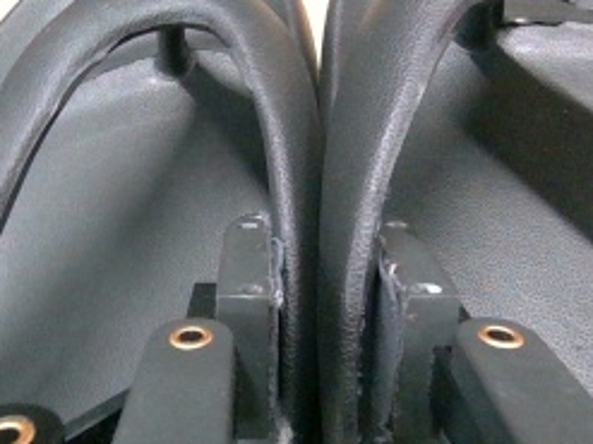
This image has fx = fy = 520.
[request] How far into the scene is the surface at <394, 262>, counting from the camera? Use cm. Return JSON.
[reply] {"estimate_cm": 9.4}
[request] How far does the camera sit from the surface at <368, 123>? Use cm. Return JSON.
[reply] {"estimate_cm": 10.8}
[request] Quick one: depth of the surface at <481, 123>? Use cm. Return JSON.
[reply] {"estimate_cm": 17.2}
[request] Work out how far the surface at <330, 277> is from the surface at <188, 162>. Use cm. Return JSON.
[reply] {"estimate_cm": 9.6}
[request] Which one is deeper in the image, the surface at <442, 310> or the surface at <330, 277>? Return JSON.
[reply] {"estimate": "surface at <330, 277>"}
[request] From where the camera stands, is the surface at <3, 49> or the surface at <188, 162> closer? Return JSON.
[reply] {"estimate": "surface at <188, 162>"}
